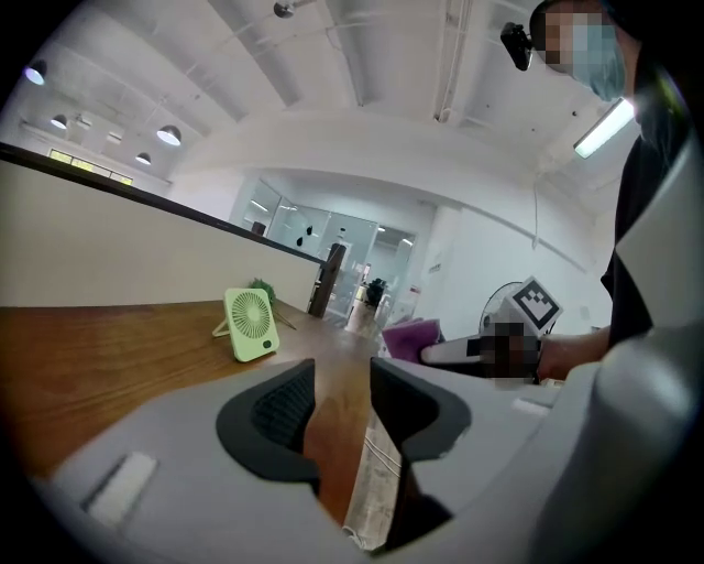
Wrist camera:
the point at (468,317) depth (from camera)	4.9ft
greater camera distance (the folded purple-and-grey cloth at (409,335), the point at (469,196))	the point at (469,196)
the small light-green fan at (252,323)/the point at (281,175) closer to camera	the small light-green fan at (252,323)
